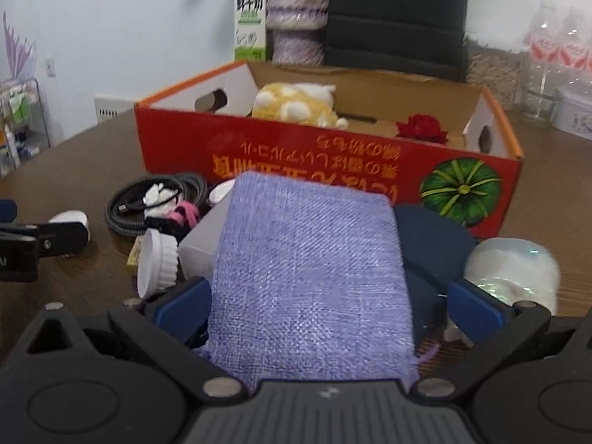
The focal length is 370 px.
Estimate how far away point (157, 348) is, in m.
0.065
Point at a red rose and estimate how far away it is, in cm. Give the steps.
Pixel: (421, 127)
Edges: (396, 122), (447, 131)
Size in pixels = √((447 − 396)² + (131 − 122)²) = 52 px
True size ≈ 5.8 cm
Distance from the camera = focal length × true size ÷ size in pixels = 370 × 5.8 ÷ 52 = 41.3 cm
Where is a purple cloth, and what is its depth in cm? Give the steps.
Pixel: (311, 297)
Edges: (214, 275), (408, 303)
Size in pixels = √((408 − 214)² + (303 − 275)²) = 196 px
True size ≈ 9.5 cm
Distance from the camera = focal length × true size ÷ size in pixels = 370 × 9.5 ÷ 196 = 17.9 cm
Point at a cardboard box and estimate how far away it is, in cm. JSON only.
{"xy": [197, 125], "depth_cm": 27.9}
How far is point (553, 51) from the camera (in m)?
0.545
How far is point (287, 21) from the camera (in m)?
0.646
